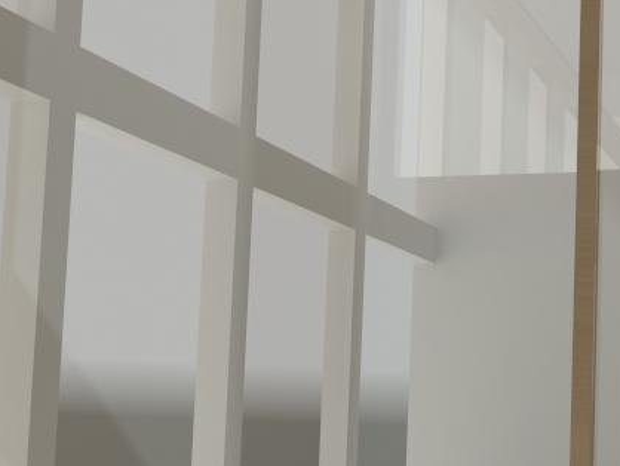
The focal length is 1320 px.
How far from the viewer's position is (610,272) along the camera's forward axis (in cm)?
313

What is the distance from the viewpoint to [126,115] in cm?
378

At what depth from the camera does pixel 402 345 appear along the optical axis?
3343 millimetres

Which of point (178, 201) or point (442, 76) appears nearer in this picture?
point (442, 76)

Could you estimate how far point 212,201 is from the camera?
143 inches

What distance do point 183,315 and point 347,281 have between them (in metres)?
0.48

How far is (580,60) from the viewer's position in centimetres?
324

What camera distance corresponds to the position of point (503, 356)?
10.6 ft

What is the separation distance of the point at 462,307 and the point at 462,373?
0.54 feet

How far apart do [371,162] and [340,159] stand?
3.5 inches

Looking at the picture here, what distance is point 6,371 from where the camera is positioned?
12.5 ft

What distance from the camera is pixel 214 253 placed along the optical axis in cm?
360

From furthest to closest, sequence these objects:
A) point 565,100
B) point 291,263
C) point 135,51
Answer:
point 135,51
point 291,263
point 565,100

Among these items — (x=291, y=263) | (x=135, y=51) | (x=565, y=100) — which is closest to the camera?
(x=565, y=100)

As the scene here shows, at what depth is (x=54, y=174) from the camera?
384 centimetres

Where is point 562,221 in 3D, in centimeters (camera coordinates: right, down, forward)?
(63, -3, 322)

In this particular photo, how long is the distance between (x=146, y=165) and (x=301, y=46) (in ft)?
1.80

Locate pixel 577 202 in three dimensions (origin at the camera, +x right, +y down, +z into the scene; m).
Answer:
(0.66, -0.08, 3.19)

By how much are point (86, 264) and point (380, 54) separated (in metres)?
1.02

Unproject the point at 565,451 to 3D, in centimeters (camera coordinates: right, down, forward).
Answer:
(62, 53, 313)

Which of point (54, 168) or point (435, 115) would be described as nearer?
point (435, 115)

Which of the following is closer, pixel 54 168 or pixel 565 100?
pixel 565 100

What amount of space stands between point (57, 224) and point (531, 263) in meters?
1.39
